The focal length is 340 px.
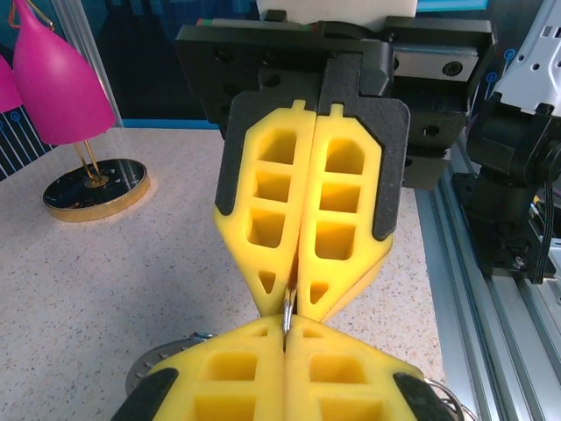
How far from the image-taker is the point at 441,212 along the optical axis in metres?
0.461

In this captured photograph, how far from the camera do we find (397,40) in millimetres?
112

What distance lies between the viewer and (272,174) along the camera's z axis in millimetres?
98

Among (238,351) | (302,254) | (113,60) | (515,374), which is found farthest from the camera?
(113,60)

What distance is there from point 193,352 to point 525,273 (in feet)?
1.294

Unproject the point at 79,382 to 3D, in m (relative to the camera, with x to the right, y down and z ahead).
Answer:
(-0.176, 0.151, 0.295)

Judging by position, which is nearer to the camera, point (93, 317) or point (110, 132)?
point (93, 317)

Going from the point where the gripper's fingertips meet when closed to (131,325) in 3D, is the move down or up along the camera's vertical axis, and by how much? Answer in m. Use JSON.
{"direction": "down", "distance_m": 0.081}

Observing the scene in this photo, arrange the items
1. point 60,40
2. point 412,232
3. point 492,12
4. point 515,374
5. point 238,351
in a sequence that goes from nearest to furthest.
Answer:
point 238,351
point 515,374
point 60,40
point 412,232
point 492,12

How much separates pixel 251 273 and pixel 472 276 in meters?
0.349

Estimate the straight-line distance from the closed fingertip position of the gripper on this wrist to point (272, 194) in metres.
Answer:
0.040

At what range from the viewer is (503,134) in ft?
1.132

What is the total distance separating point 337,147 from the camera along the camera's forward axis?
9.9 cm

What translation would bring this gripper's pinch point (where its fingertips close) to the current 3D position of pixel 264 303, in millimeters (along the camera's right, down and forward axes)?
(-6, -9, 0)

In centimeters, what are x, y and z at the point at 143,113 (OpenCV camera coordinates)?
(-33.3, -23.4, 82.6)

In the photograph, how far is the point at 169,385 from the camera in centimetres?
6.0

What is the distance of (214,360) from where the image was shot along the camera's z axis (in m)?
0.071

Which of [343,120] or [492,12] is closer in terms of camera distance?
[343,120]

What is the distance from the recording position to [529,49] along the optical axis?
1.046 ft

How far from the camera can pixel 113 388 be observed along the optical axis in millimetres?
289

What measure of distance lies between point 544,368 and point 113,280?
1.406 ft

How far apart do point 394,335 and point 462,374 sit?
61mm

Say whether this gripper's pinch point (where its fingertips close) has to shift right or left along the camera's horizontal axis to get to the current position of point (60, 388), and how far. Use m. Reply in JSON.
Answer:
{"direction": "left", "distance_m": 0.191}

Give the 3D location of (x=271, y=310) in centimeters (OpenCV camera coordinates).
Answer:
(-0.2, 2.7, 9.3)

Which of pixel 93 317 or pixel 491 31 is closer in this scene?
pixel 491 31

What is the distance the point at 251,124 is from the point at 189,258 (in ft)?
1.109

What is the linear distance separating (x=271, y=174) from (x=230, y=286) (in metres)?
0.295
